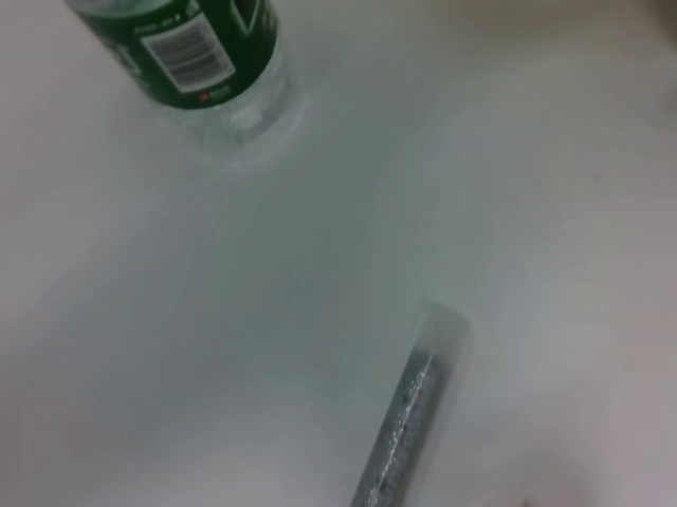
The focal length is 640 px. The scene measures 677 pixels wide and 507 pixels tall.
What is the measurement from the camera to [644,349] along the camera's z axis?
214 mm

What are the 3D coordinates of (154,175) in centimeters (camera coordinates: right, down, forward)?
(-7.8, -3.3, 26.5)

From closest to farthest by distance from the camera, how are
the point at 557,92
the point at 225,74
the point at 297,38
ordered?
the point at 225,74 < the point at 557,92 < the point at 297,38

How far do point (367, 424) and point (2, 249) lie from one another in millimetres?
167

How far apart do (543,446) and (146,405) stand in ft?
0.458

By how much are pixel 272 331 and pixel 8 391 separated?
0.343 ft

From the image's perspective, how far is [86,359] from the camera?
245mm

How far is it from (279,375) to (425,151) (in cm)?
10.2

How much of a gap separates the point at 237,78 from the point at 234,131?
3.2 cm

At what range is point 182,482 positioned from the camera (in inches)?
8.88

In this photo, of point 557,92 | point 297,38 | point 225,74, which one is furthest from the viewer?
point 297,38

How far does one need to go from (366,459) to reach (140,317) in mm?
102

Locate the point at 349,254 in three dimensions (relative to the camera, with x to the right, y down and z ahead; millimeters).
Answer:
(2, 0, 241)

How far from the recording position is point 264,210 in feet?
0.827

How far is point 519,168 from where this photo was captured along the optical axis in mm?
240

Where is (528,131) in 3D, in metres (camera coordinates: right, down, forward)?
(0.069, -0.047, 0.244)

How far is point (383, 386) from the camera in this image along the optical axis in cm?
22.4

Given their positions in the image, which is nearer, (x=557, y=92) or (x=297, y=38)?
(x=557, y=92)

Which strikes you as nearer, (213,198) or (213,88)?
(213,88)

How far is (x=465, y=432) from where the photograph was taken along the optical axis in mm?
215

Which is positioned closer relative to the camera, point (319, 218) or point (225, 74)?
point (225, 74)

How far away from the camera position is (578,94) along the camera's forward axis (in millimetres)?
245

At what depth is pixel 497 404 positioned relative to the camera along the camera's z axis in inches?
8.51
